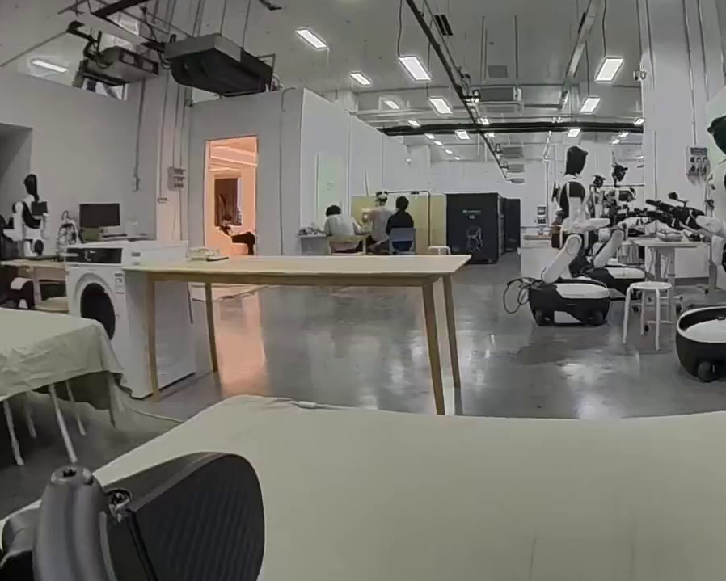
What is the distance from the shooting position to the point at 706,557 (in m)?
0.46

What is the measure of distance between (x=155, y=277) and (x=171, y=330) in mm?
549

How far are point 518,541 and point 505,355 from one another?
2.67 meters

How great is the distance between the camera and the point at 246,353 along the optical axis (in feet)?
12.27

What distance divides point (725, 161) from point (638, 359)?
4.632ft

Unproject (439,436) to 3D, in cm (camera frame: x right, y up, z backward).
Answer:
(16.1, -34.2, -103.7)

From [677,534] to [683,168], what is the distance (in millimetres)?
5770

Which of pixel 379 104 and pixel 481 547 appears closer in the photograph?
pixel 481 547

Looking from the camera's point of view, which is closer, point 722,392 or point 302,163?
point 722,392

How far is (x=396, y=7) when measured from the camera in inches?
284.61

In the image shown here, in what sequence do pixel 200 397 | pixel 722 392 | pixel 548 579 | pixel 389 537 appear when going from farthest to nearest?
pixel 200 397, pixel 722 392, pixel 389 537, pixel 548 579

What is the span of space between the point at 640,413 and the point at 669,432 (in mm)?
1260

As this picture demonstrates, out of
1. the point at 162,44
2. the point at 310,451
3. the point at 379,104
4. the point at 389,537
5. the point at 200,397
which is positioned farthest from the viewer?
the point at 379,104

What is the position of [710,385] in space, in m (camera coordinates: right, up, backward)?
(1.836, -0.597, -1.981)

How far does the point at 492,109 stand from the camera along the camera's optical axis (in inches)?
320.75

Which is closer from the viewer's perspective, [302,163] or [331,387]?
[331,387]

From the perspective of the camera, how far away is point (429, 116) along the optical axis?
27.189ft

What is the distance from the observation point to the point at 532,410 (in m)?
2.20

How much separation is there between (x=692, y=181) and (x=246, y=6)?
8.09 meters

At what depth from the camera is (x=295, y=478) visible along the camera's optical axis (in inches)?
35.53

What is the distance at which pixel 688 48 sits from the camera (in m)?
4.33

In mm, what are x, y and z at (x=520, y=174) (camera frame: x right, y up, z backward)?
(2796, 2119, -7790)

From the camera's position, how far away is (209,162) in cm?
799.5
